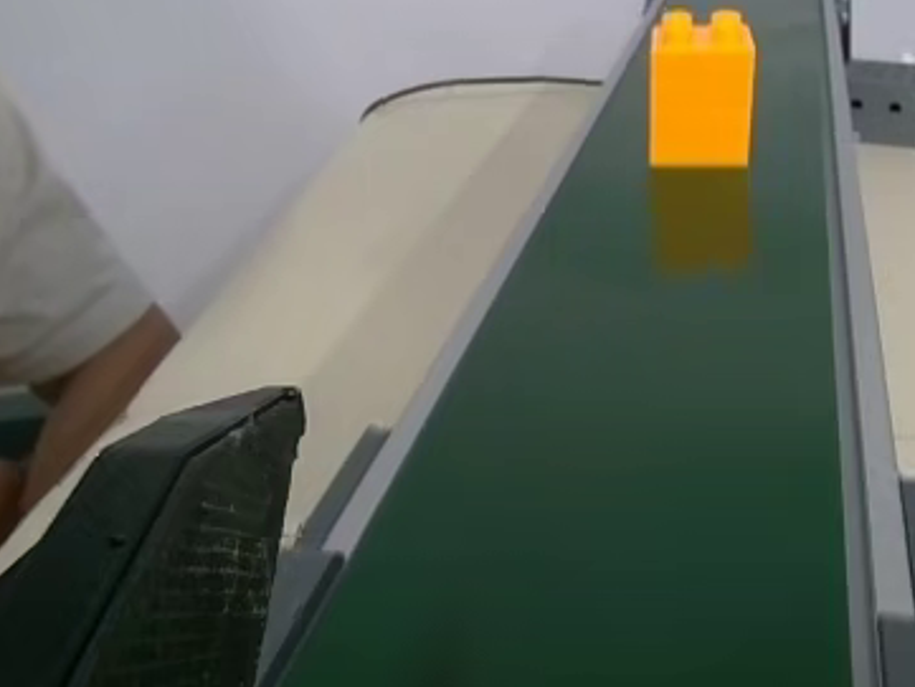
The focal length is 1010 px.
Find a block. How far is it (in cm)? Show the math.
Position in the image: (700, 117)
Endpoints: (702, 26), (702, 166)
Apparent size = 166 - 26 = 140 px
Physical size ≈ 4.0 cm
Depth = focal length * physical size / apparent size = 1010 * 4.0 / 140 = 28.9 cm
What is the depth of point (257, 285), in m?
0.443
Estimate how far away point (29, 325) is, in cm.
63.8
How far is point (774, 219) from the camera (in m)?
0.261
